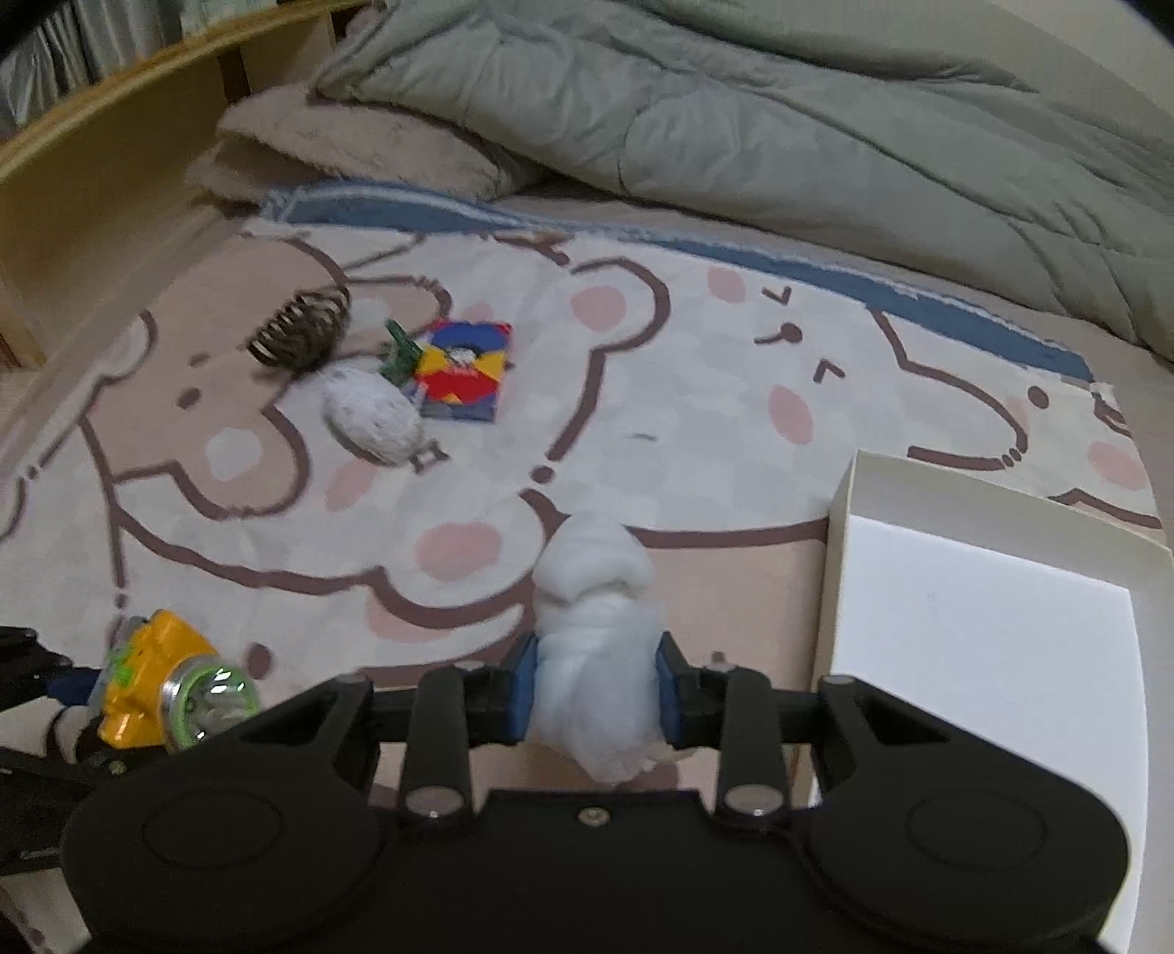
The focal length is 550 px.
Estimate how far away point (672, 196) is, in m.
0.536
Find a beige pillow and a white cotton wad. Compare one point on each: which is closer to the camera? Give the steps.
Beige pillow: pixel (352, 140), depth ≈ 47.6 cm
White cotton wad: pixel (596, 710), depth ≈ 11.7 cm
Compare the depths: 11.7 < 47.6
Answer: white cotton wad
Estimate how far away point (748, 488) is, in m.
0.314
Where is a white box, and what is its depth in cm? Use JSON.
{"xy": [1021, 617], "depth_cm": 25.1}
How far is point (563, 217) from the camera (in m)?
0.554
